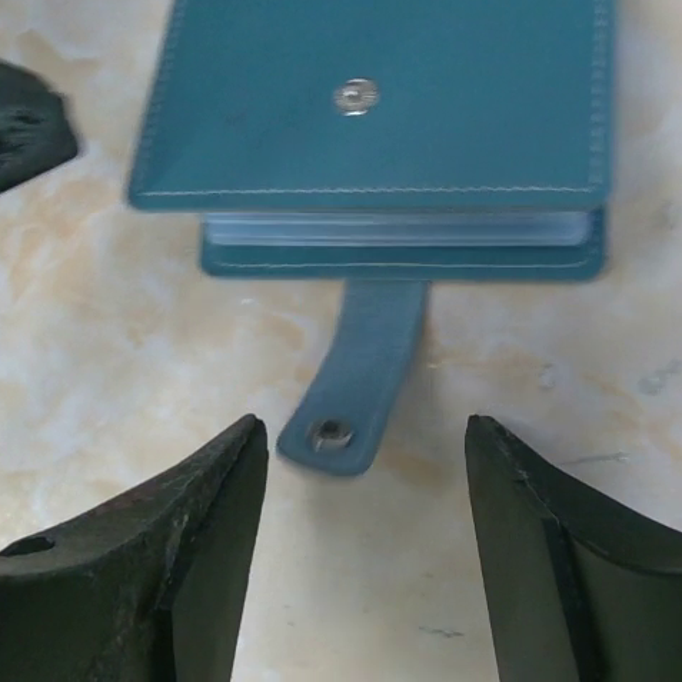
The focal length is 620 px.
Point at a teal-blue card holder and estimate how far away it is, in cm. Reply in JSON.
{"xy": [378, 130], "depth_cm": 13.1}
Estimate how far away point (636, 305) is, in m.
0.145
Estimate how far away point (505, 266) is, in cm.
14.6
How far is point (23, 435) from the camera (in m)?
0.185
